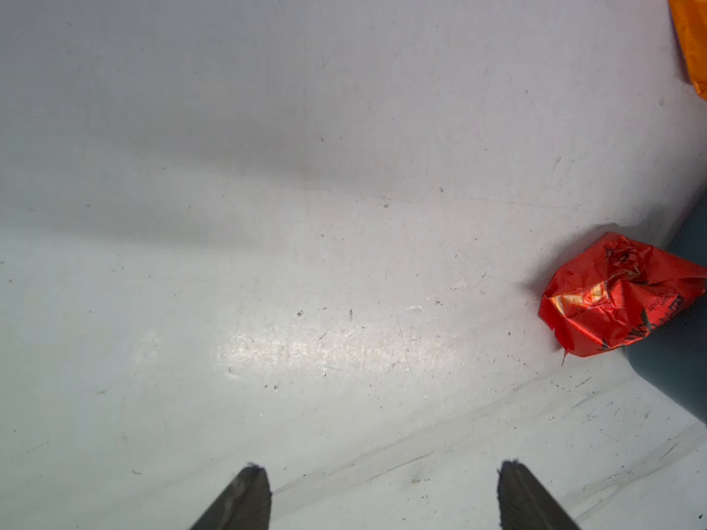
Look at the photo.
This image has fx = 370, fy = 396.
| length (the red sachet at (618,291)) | 2.9 in. |
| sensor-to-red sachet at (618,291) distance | 7.5 in. |
